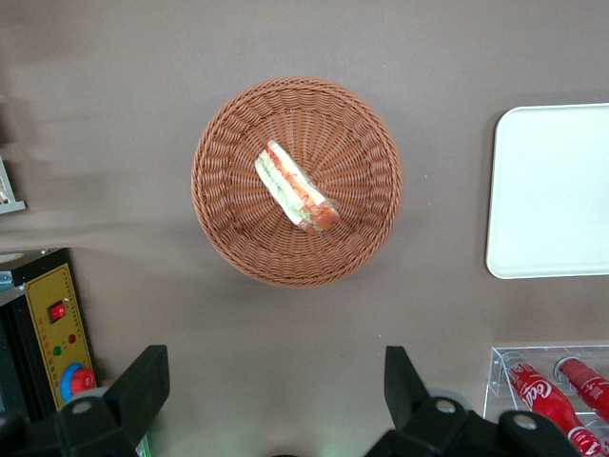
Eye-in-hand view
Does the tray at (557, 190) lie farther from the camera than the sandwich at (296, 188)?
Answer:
yes
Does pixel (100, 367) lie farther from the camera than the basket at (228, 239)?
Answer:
yes
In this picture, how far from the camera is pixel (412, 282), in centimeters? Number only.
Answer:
60.7
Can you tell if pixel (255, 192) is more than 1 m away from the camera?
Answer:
no
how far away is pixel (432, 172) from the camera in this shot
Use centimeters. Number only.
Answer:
56.6
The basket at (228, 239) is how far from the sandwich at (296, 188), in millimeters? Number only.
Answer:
149
